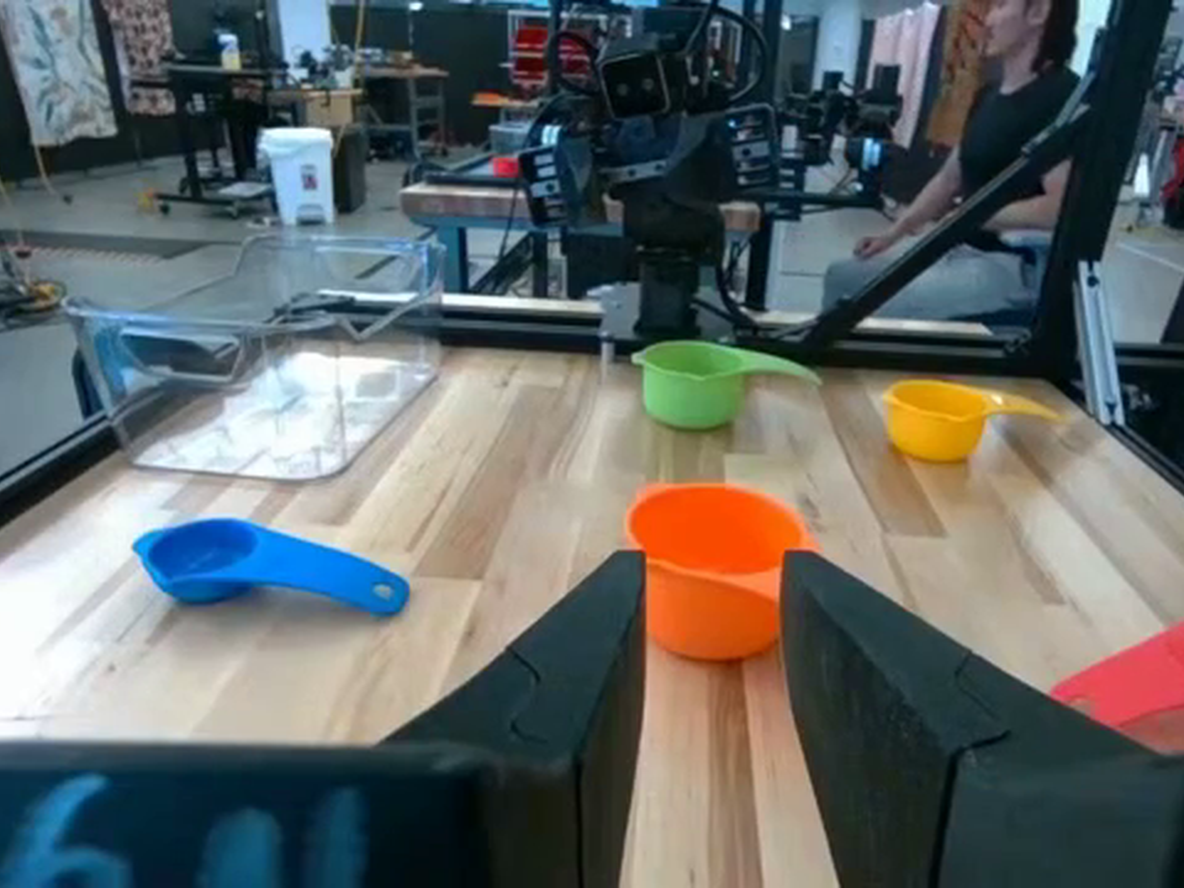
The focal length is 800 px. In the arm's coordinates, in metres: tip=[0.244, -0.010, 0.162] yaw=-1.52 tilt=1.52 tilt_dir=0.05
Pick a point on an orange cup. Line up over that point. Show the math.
Orange cup: at (714, 531)
Where the gripper would land: below the image
Offset right in the image: about 0.025 m
Offset up in the image: about 0.266 m
Image right, in the arm's axes = (cos(yaw), sin(yaw)) = (cos(-1.52), sin(-1.52)) = (0.051, -0.999)
Image up, in the arm's axes = (-sin(yaw), cos(yaw)) = (0.999, 0.051)
Move = offset right * image right + offset up * image up = 0.025 * (0.051, -0.999) + 0.266 * (0.999, 0.051) = (0.267, -0.011) m
Goal = tip + move = (0.244, -0.010) + (0.267, -0.011) = (0.511, -0.021) m
Distance to move = sqrt(0.267^2 + (-0.011)^2) = 0.267 m
Lined up to begin with (within 0.02 m)? 0.267 >= 0.02, so no
